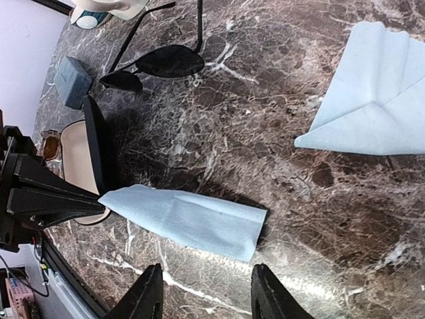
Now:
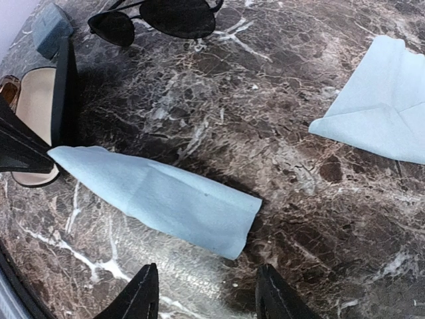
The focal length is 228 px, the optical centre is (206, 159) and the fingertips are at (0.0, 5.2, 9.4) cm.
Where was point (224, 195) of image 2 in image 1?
[234, 211]
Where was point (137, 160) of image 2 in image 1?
[166, 194]
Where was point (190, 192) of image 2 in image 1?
[207, 213]
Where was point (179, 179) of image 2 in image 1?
[198, 204]
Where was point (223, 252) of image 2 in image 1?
[238, 256]
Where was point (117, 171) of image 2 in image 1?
[150, 206]
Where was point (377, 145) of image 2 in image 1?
[362, 146]
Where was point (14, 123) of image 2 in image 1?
[67, 188]
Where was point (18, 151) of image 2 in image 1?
[76, 206]
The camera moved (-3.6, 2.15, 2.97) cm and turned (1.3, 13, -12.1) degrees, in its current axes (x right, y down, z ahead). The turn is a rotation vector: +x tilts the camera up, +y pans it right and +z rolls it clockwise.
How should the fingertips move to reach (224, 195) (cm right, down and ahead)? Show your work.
Match in image 1: (234, 211)
Lens distortion: small
With the camera's turn undone = (234, 211) rotated by (-1.3, -13, 12.1) degrees = (170, 216)
Parallax in x = 170 - 224 = -54 px
Pixels from centre = 170 - 206 = -36 px
Depth = (focal length · move right - pixels from centre · move ahead) / parallax = (228 · (-3.6) - (-36) · 2.97) / (-54) = (-820.8 - (-106.92)) / (-54) = -713.88 / (-54) = 13.2 cm
Right of the camera = (x - centre x) · depth / focal length = (224 - 206) · 13.2 / 228 = 1.0 cm
Down from the camera = (y - centre y) · depth / focal length = (195 - 159) · 13.2 / 228 = 2.1 cm
Offset = (right, down, depth) - fingertips = (1.0, 2.1, 13.2) - (0.0, 5.2, 9.4) = (1.0, -3.1, 3.8) cm
Would the fingertips close on that exact spot? no
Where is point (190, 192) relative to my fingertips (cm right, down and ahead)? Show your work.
Match in image 1: (207, 213)
Lens distortion: small
With the camera's turn undone = (207, 213) rotated by (-1.3, -13, 12.1) degrees = (142, 214)
Parallax in x = 142 - 190 = -48 px
Pixels from centre = 142 - 206 = -64 px
Depth = (focal length · move right - pixels from centre · move ahead) / parallax = (228 · (-3.6) - (-64) · 2.97) / (-48) = (-820.8 - (-190.08)) / (-48) = -630.72 / (-48) = 13.1 cm
Right of the camera = (x - centre x) · depth / focal length = (190 - 206) · 13.1 / 228 = -0.9 cm
Down from the camera = (y - centre y) · depth / focal length = (192 - 159) · 13.1 / 228 = 1.9 cm
Offset = (right, down, depth) - fingertips = (-0.9, 1.9, 13.1) - (0.0, 5.2, 9.4) = (-0.9, -3.3, 3.7) cm
Would the fingertips close on that exact spot? no
